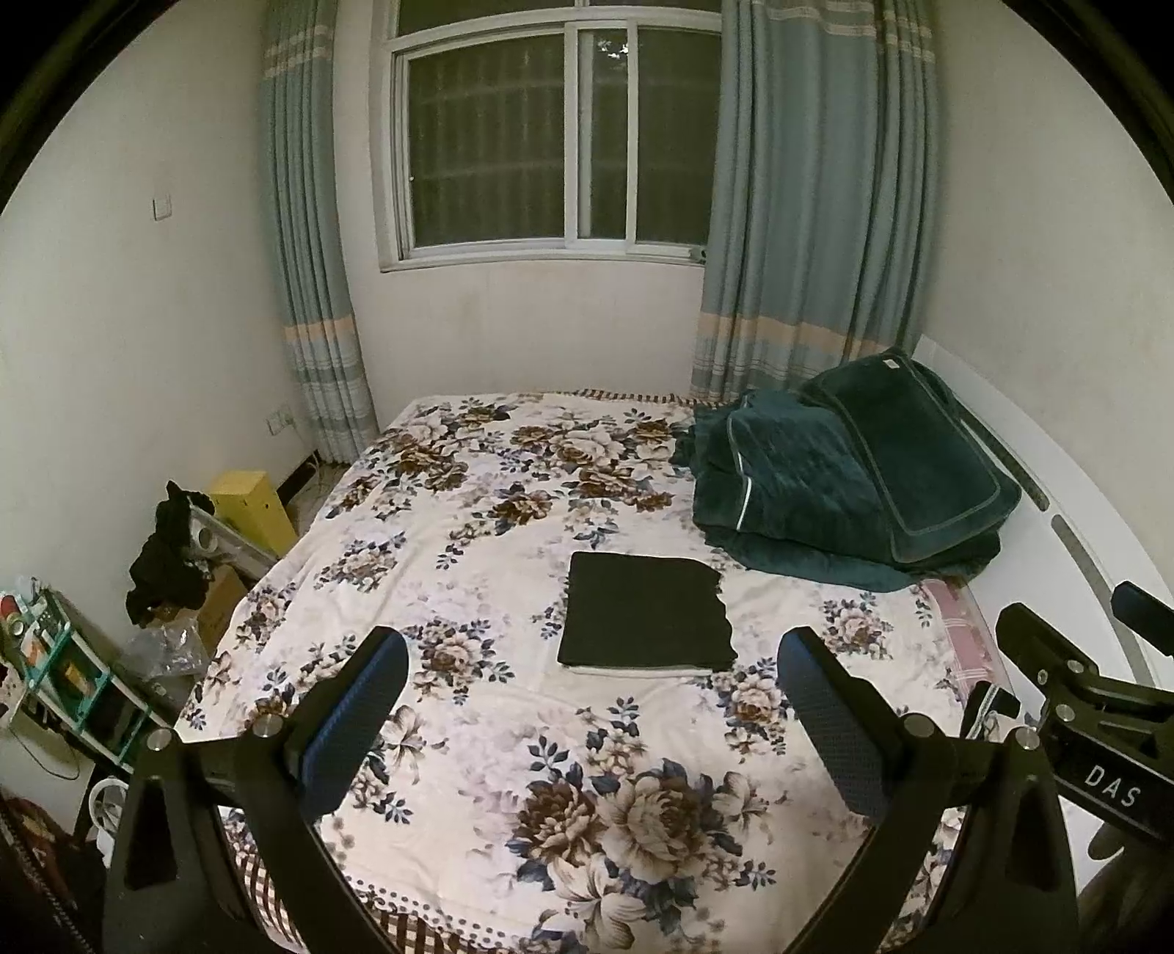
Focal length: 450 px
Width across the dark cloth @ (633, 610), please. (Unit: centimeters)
The width of the dark cloth @ (633, 610) is 30.4 centimeters.

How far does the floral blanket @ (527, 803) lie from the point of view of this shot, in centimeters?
The z-distance from the camera to the floral blanket @ (527, 803) is 56.7 centimeters.

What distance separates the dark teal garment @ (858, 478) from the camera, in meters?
In camera coordinates, the dark teal garment @ (858, 478) has a depth of 0.928 meters.

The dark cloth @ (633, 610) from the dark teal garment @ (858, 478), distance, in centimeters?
A string stretched from the dark cloth @ (633, 610) to the dark teal garment @ (858, 478) would measure 60.6 centimeters.

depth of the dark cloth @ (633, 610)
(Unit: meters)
Measured from the camera, the dark cloth @ (633, 610) is 0.837 meters away.

